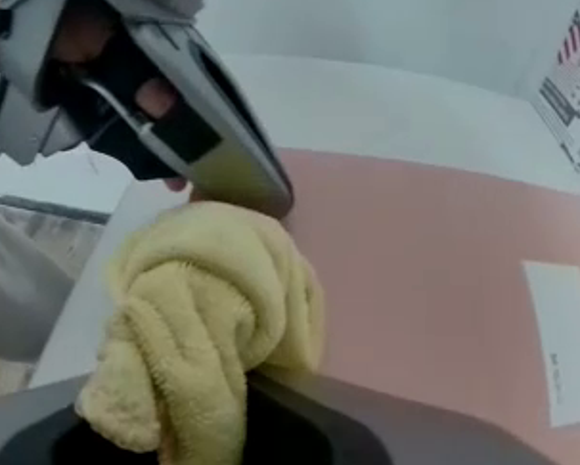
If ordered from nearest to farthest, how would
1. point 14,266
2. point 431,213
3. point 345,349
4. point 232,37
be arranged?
point 345,349, point 431,213, point 14,266, point 232,37

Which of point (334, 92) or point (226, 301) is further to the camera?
point (334, 92)

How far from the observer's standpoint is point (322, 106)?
1.131ft

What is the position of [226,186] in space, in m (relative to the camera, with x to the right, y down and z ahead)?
(-0.028, -0.021, 0.127)

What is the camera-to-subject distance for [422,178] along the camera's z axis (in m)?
0.193

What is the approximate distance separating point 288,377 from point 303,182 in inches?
4.63

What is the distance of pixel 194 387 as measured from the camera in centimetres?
6.8

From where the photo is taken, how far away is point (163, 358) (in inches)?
2.63

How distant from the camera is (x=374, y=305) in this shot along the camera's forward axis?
141 millimetres

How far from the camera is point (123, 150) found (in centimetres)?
14.0

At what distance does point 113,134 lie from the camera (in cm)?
13.1

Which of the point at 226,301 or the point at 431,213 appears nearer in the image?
the point at 226,301

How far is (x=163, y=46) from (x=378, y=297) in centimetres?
14.2

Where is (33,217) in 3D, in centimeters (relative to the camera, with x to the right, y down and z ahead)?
(-118.4, -6.8, 100.4)

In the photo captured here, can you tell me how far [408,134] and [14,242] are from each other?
1.604 ft

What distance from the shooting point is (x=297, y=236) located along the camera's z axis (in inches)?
6.23

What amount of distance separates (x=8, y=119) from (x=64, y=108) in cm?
3.6

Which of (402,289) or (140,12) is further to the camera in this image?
(402,289)

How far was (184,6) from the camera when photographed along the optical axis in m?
0.110

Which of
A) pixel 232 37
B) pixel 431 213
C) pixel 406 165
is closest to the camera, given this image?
pixel 431 213

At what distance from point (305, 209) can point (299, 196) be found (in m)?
0.010

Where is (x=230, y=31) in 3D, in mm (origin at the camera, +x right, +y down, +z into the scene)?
(-81, -343, 428)

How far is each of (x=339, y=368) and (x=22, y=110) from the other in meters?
0.193
